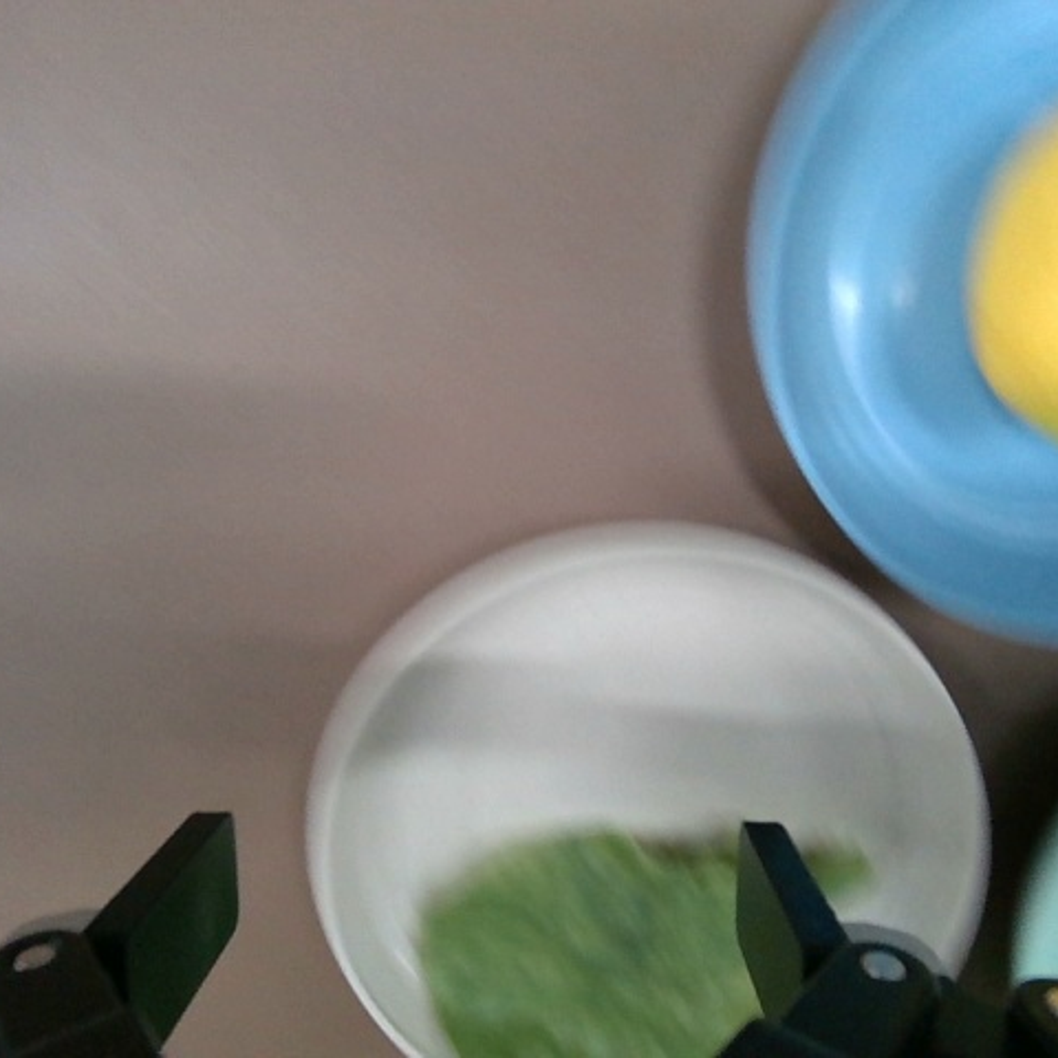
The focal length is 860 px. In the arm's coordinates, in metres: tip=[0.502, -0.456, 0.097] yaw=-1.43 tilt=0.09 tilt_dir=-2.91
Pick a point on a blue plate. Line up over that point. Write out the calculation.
Blue plate: at (1032, 538)
Spot straight below the gripper: (505, 691)
Gap right in the picture ~ 0.152 m
Gap up in the picture ~ 0.045 m
Picture right, in the arm's axes = (cos(yaw), sin(yaw)) = (cos(-1.43), sin(-1.43)) = (0.140, -0.990)
Picture up, in the arm's axes = (-sin(yaw), cos(yaw)) = (0.990, 0.140)
Move = gap right * picture right + gap up * picture up = 0.152 * (0.140, -0.990) + 0.045 * (0.990, 0.140) = (0.066, -0.144) m
Goal = tip + move = (0.502, -0.456) + (0.066, -0.144) = (0.568, -0.600) m
Distance to move = sqrt(0.066**2 + (-0.144)**2) = 0.158 m
Lined up before moving (within 0.02 m)? 0.158 >= 0.02, so no
